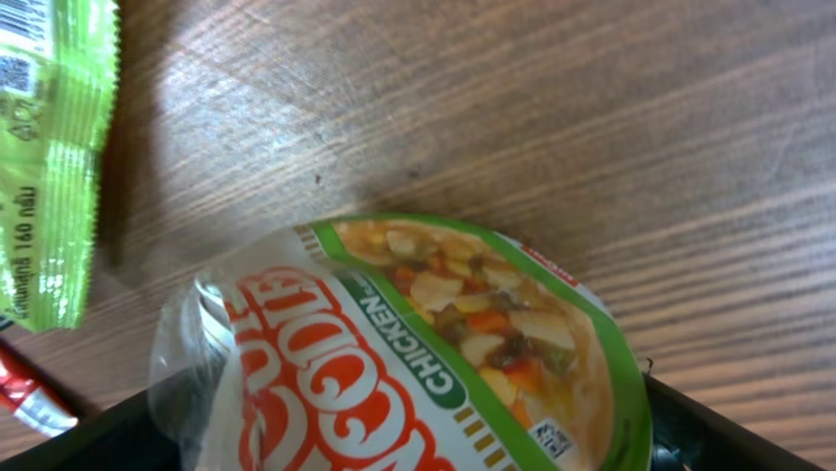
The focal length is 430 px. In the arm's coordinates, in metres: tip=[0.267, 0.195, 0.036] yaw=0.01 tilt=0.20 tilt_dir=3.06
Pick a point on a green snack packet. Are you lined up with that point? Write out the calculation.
Green snack packet: pixel (59, 47)
Spot straight below the gripper: (443, 284)
Error right in the image ≈ -0.100 m
Error up in the image ≈ 0.070 m
Image right, in the arm's axes = (cos(yaw), sin(yaw)) = (cos(0.01), sin(0.01)) = (1.000, 0.010)
Image up, in the arm's axes = (-sin(yaw), cos(yaw)) = (-0.010, 1.000)
Move = error right × image right + error up × image up = -0.100 × (1.000, 0.010) + 0.070 × (-0.010, 1.000) = (-0.101, 0.069) m
Goal = tip + move = (0.267, 0.195) + (-0.101, 0.069) = (0.166, 0.264) m
Length of the move = √((-0.101)² + 0.069²) = 0.122 m
Lined up (within 0.02 m)? 0.122 ≥ 0.02, so no
